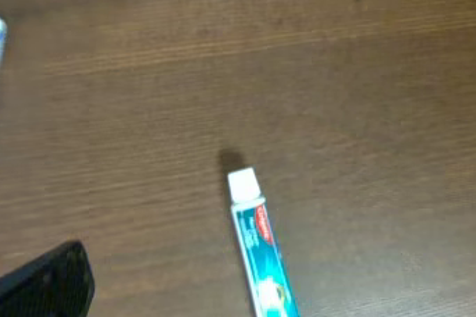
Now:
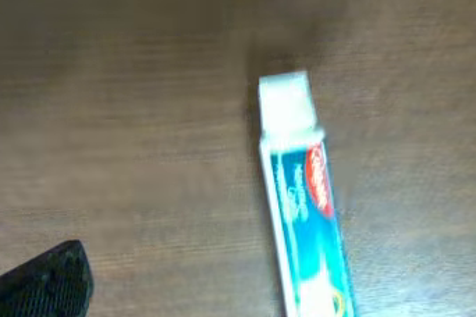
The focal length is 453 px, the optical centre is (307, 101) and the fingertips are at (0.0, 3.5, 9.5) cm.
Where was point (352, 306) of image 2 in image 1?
[290, 294]
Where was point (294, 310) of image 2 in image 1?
[257, 300]
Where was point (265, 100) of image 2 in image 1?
[231, 183]
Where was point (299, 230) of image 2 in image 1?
[256, 252]
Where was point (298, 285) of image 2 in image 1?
[257, 284]
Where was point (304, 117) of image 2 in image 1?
[254, 191]
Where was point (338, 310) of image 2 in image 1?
[281, 296]
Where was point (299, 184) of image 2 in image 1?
[253, 227]
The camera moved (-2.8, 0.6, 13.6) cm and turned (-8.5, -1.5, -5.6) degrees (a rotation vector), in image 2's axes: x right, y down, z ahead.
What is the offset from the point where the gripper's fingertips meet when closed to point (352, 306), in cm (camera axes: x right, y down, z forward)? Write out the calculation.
Match in image 1: (290, 294)
Lens distortion: small
With the camera's turn undone = (290, 294) rotated by (8.5, 1.5, 5.6) degrees = (288, 217)
Parallax in y = 217 − 306 = -89 px
Pixels from centre = 217 − 101 = 116 px
Depth = (focal length × move down − pixels from centre × move ahead) / parallax = (453 × 0.6 − 116 × 13.6) / (-89) = (271.8 − 1577.6) / (-89) = -1305.8 / (-89) = 14.7 cm
Right of the camera = (x − centre x) × depth / focal length = (352 − 307) × 14.7 / 453 = 1.5 cm
Down from the camera = (y − centre y) × depth / focal length = (306 − 101) × 14.7 / 453 = 6.7 cm
From the fingertips = (right, down, depth) − fingertips = (1.5, 6.7, 14.7) − (0.0, 3.5, 9.5) = (1.5, 3.2, 5.2) cm
Is that point where the fingertips would close? no
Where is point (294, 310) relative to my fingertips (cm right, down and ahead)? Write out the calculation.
Match in image 1: (257, 300)
Lens distortion: small
With the camera's turn undone = (257, 300) rotated by (8.5, 1.5, 5.6) degrees = (256, 219)
Parallax in y = 219 − 310 = -91 px
Pixels from centre = 219 − 101 = 118 px
Depth = (focal length × move down − pixels from centre × move ahead) / parallax = (453 × 0.6 − 118 × 13.6) / (-91) = (271.8 − 1604.8) / (-91) = -1333 / (-91) = 14.6 cm
Right of the camera = (x − centre x) × depth / focal length = (294 − 307) × 14.6 / 453 = -0.4 cm
Down from the camera = (y − centre y) × depth / focal length = (310 − 101) × 14.6 / 453 = 6.7 cm
From the fingertips = (right, down, depth) − fingertips = (-0.4, 6.7, 14.6) − (0.0, 3.5, 9.5) = (-0.4, 3.2, 5.1) cm
Is that point where the fingertips would close? no
